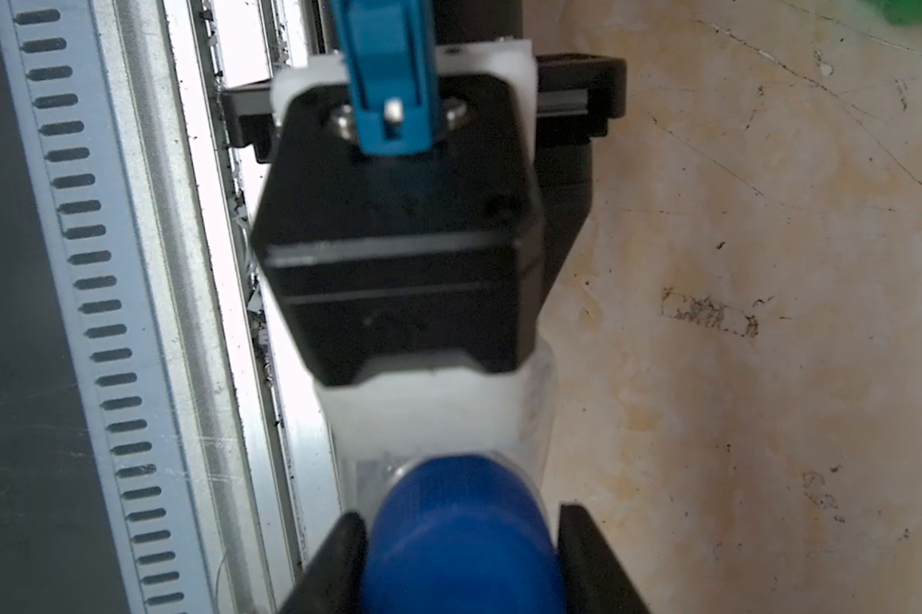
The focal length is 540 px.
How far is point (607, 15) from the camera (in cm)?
25.5
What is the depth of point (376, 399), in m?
0.071
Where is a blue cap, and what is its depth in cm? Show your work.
Location: (462, 573)
Endpoints: (362, 586), (563, 586)
Size in pixels = 563 - 362 = 201 px
Actual size: about 2.9 cm
Distance = focal length * actual size / size in pixels = 540 * 2.9 / 201 = 7.8 cm
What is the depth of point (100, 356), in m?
0.252
